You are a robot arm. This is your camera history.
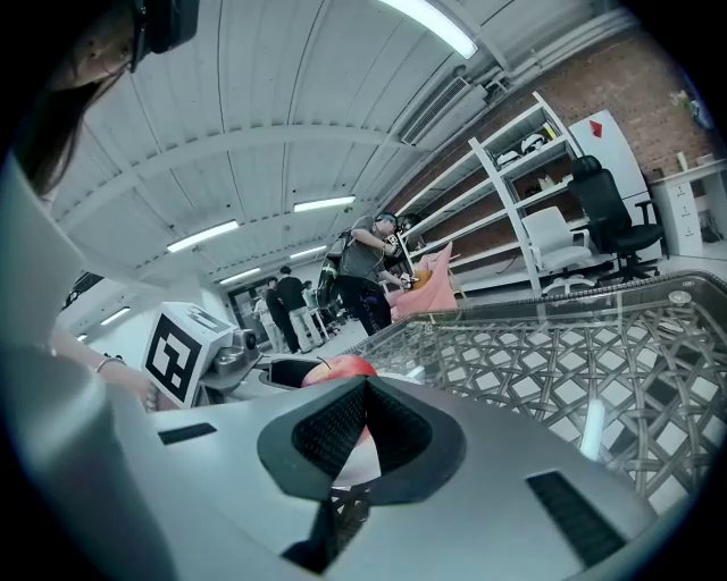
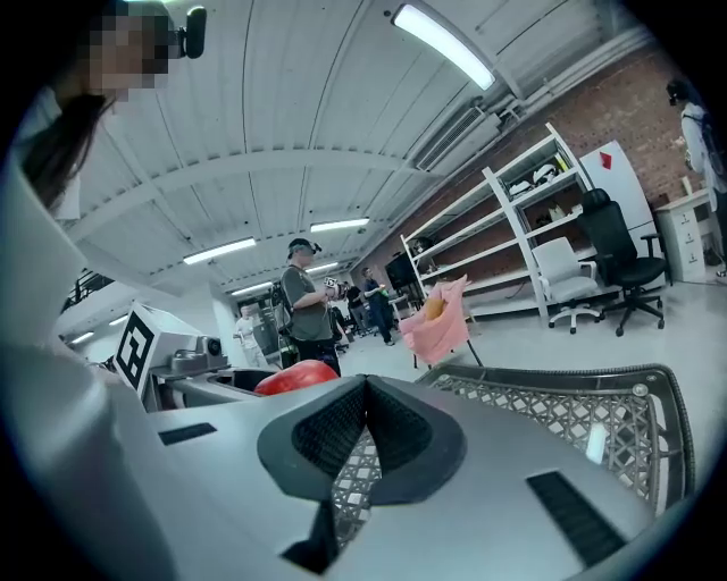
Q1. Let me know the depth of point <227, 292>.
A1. 4.66 metres

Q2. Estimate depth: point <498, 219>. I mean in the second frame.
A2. 2.20 metres

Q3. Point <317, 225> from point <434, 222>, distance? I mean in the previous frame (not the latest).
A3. 3.14 metres

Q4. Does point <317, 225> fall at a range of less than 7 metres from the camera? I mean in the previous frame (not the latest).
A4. yep

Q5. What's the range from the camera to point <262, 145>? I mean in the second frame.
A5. 1.42 metres

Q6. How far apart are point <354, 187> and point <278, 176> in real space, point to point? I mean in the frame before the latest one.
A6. 1.68 metres

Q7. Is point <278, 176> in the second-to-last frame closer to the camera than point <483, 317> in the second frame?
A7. yep

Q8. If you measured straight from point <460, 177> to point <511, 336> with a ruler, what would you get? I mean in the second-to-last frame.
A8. 3.21 metres

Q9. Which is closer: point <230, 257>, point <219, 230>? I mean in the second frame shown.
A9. point <219, 230>

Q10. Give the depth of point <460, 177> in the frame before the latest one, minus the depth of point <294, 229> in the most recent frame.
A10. -1.09 metres

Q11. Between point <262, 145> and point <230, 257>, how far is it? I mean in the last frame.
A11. 2.78 metres

